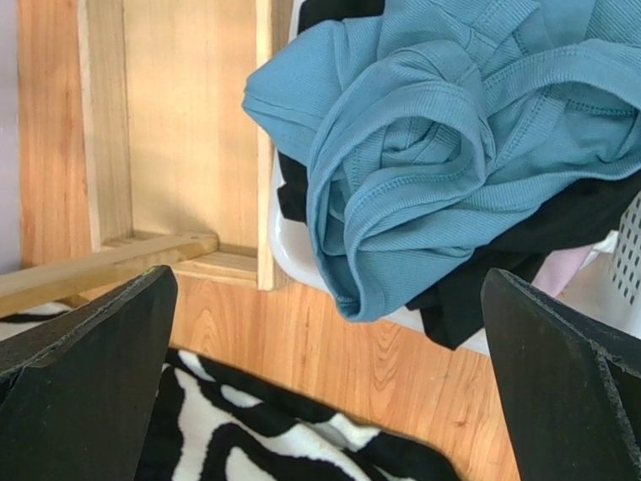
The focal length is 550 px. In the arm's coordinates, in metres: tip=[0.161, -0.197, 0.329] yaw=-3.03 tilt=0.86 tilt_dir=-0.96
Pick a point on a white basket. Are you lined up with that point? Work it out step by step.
White basket: at (617, 291)
Where the gripper would land if lowered vertically: (491, 202)
Error right in the picture ≈ 0.070 m
Error up in the picture ≈ -0.060 m
Picture right, in the arm's axes = (cos(yaw), sin(yaw)) = (cos(-3.03), sin(-3.03)) = (-0.994, -0.111)
Picture up, in the arm's axes = (-sin(yaw), cos(yaw)) = (0.111, -0.994)
Move = error right × picture right + error up × picture up = 0.070 × (-0.994, -0.111) + (-0.060) × (0.111, -0.994) = (-0.076, 0.052) m
New position = tip + move = (0.161, -0.197) + (-0.076, 0.052) = (0.085, -0.145) m
Length of the move = √((-0.076)² + 0.052²) = 0.092 m
Lined up (within 0.02 m)? 0.092 ≥ 0.02, so no
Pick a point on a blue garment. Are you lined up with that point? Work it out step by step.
Blue garment: at (449, 105)
Where the gripper would land if lowered vertically: (491, 202)
Error right in the picture ≈ -0.011 m
Error up in the picture ≈ 0.053 m
Picture right, in the arm's axes = (cos(yaw), sin(yaw)) = (cos(-3.03), sin(-3.03)) = (-0.994, -0.111)
Picture up, in the arm's axes = (-sin(yaw), cos(yaw)) = (0.111, -0.994)
Move = error right × picture right + error up × picture up = -0.011 × (-0.994, -0.111) + 0.053 × (0.111, -0.994) = (0.017, -0.051) m
New position = tip + move = (0.161, -0.197) + (0.017, -0.051) = (0.178, -0.248) m
Length of the move = √(0.017² + (-0.051)²) = 0.054 m
Lined up (within 0.02 m)? 0.054 ≥ 0.02, so no
